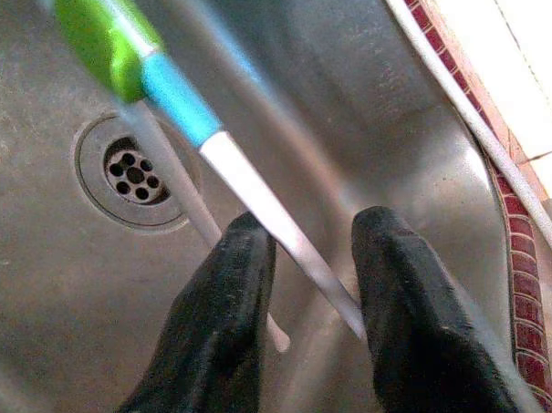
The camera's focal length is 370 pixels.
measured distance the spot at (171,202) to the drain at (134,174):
3.1 centimetres.
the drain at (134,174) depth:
25.2 centimetres.
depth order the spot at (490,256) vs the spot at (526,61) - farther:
The spot at (526,61).
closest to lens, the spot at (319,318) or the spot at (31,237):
The spot at (31,237).
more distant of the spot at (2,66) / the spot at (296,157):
The spot at (296,157).
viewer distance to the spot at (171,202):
26.0 centimetres.
